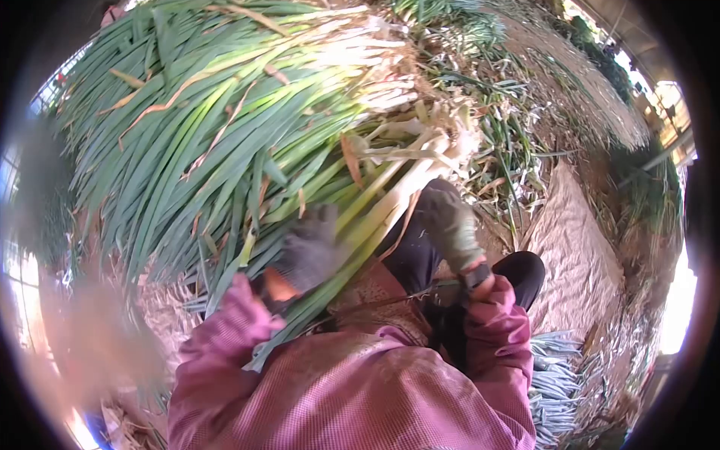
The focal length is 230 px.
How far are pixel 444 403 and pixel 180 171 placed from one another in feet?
1.664

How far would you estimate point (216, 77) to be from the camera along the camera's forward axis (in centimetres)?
30.0

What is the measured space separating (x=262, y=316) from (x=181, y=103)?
38.9 centimetres

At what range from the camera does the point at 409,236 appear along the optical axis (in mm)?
455

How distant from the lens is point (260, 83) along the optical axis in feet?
1.121

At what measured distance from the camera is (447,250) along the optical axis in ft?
1.147

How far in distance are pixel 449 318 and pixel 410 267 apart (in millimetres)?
145

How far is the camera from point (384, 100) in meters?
0.550

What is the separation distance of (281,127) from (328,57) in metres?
0.227

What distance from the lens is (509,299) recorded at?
11.92 inches

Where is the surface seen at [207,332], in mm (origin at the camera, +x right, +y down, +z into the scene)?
(-214, 156, 252)

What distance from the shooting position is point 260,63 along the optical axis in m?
0.347

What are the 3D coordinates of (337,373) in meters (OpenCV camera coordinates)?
(-0.024, 0.168, 0.222)

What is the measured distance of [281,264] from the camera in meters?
0.309

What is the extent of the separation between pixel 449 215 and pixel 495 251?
75.4 centimetres

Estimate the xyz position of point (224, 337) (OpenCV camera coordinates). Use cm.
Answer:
(-18.6, 15.8, 25.4)

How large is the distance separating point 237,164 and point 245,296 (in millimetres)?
244

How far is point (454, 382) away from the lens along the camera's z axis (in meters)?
0.215
